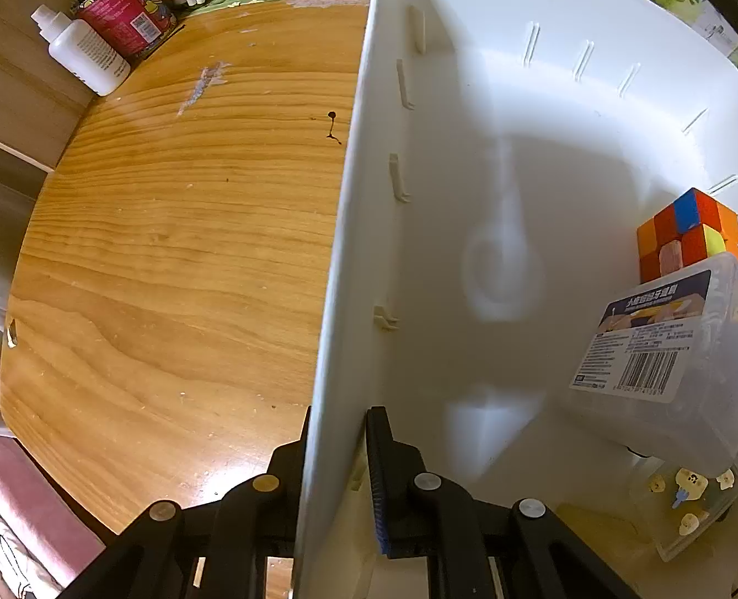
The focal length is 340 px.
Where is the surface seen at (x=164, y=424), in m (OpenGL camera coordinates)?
(-0.114, -0.068, -0.155)

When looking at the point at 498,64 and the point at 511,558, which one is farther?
the point at 498,64

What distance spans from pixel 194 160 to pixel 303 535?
209 millimetres

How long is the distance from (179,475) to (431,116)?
244 millimetres

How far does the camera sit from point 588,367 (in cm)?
12.3

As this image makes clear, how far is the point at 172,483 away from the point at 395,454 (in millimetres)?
146

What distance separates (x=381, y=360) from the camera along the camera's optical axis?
144 millimetres

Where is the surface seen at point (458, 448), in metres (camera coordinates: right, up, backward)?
(0.041, -0.066, -0.137)

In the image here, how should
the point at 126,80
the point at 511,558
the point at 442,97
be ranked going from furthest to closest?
the point at 126,80 → the point at 442,97 → the point at 511,558

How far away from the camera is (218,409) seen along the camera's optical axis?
15.3 centimetres

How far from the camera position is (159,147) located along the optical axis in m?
0.188

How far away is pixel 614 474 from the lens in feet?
0.405

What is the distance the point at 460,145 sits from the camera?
16.1 cm

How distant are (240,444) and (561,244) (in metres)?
0.189

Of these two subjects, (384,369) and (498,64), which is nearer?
(384,369)

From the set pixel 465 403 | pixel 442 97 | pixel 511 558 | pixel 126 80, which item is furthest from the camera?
pixel 126 80

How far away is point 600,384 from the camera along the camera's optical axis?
0.103 meters

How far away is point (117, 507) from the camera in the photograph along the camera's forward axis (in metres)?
0.148

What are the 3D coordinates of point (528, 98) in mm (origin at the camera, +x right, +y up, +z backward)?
(98, 124, -164)

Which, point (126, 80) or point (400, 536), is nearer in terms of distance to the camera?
point (400, 536)

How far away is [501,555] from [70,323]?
27.8cm

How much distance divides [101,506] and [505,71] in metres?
0.403

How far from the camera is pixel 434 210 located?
0.513 feet
